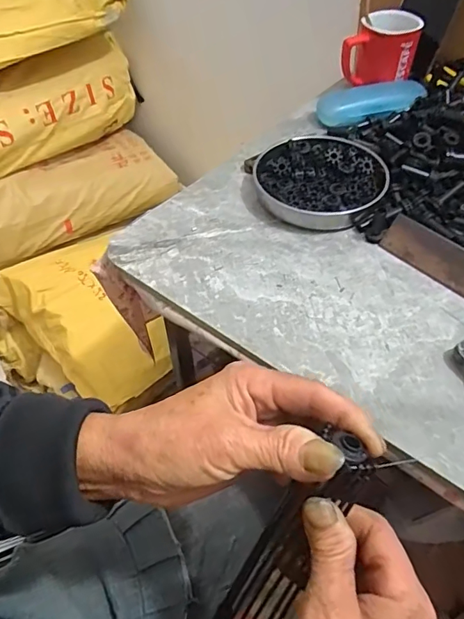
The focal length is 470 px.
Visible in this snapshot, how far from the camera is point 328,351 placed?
38.6cm

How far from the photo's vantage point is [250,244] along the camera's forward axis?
473 millimetres

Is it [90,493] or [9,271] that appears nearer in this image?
[90,493]

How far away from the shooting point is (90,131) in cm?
119.0

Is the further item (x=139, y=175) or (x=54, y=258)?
(x=139, y=175)

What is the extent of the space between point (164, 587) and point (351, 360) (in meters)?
0.27

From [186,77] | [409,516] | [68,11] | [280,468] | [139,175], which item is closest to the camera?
[280,468]

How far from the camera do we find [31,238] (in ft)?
3.66

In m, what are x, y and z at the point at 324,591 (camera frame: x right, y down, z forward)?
(0.044, 0.132, 0.218)

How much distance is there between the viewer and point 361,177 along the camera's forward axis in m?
0.52

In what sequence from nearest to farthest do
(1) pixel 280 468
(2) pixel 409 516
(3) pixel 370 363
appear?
(1) pixel 280 468 < (3) pixel 370 363 < (2) pixel 409 516

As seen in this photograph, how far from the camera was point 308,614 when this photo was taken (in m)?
0.21

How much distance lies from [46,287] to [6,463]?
825 mm

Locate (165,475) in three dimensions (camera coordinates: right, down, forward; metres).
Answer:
(-0.033, 0.083, 0.233)

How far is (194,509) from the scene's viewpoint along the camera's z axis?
478mm

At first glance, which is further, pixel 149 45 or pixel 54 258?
pixel 149 45

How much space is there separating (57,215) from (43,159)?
0.431ft

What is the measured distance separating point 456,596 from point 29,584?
0.93 meters

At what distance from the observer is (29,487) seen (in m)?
0.26

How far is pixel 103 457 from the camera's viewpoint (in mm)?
244

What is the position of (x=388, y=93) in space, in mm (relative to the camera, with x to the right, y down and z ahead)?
(211, -290, 626)

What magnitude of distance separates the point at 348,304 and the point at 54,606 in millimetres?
360

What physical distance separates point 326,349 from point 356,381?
0.04 m
